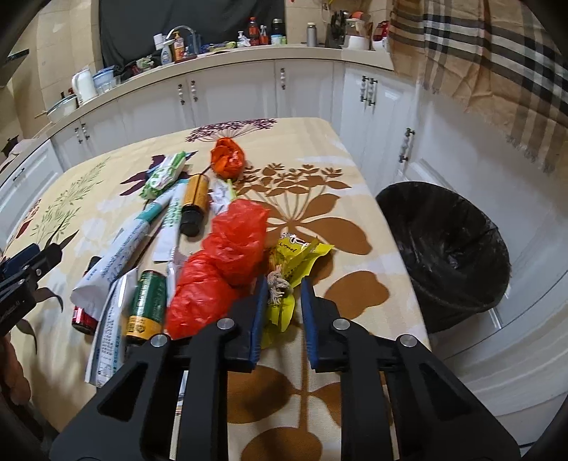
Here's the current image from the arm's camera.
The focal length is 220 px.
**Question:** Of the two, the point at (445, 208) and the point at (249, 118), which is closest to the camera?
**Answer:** The point at (445, 208).

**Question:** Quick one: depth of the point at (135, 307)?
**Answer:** About 11.5 cm.

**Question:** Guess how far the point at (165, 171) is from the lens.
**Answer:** About 22.9 cm.

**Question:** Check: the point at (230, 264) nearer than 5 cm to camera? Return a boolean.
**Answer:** False

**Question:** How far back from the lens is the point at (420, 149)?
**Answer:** About 52.4 cm.

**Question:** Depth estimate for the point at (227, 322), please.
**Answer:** About 7.7 cm.

